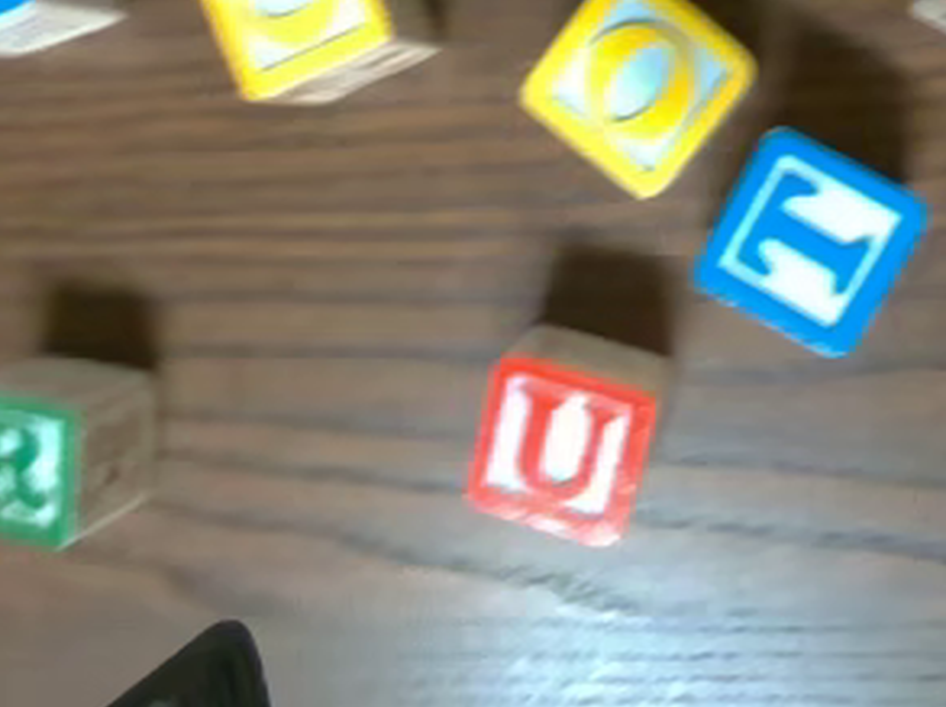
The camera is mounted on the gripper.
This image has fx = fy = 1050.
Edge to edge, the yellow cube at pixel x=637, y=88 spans 3.0 cm.
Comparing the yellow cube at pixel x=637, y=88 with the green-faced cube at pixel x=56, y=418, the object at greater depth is the green-faced cube.
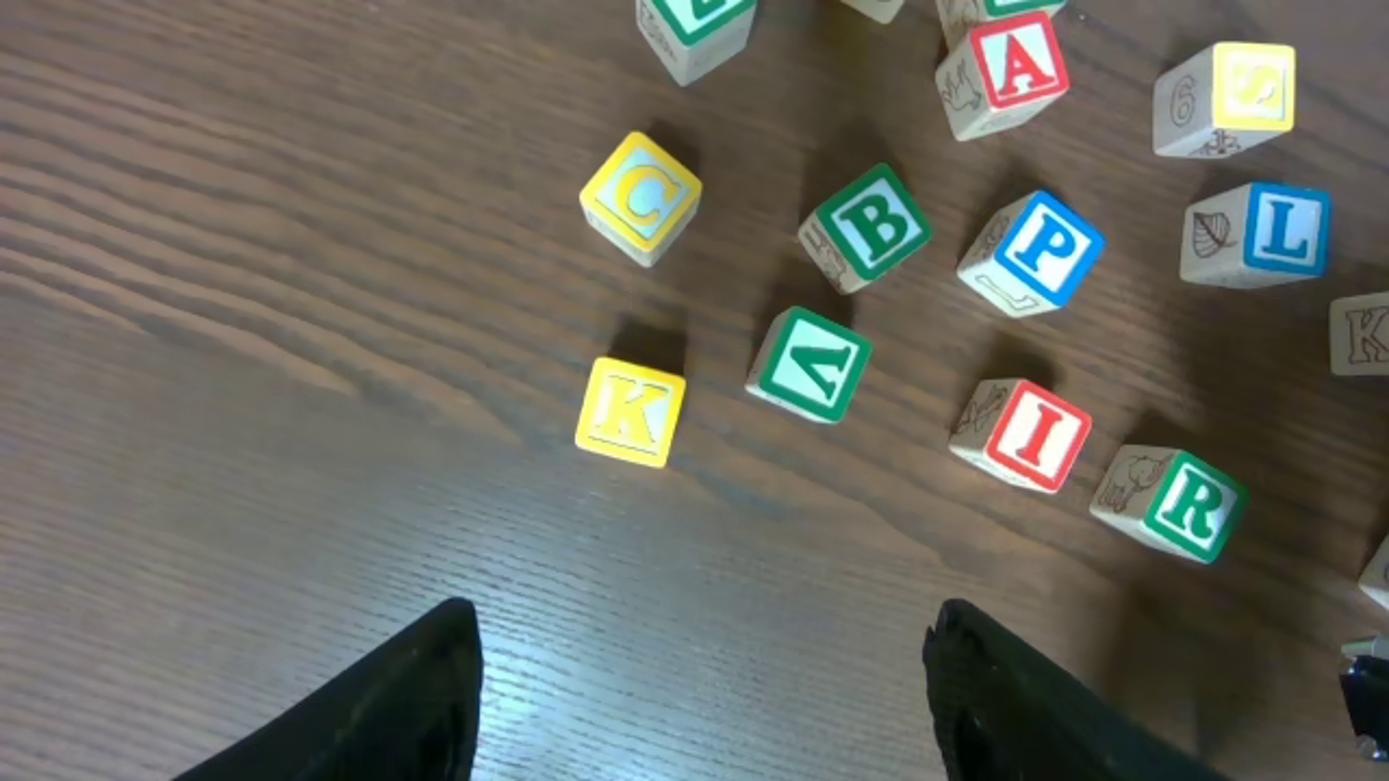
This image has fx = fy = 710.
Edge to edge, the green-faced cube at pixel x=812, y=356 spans 3.3 cm.
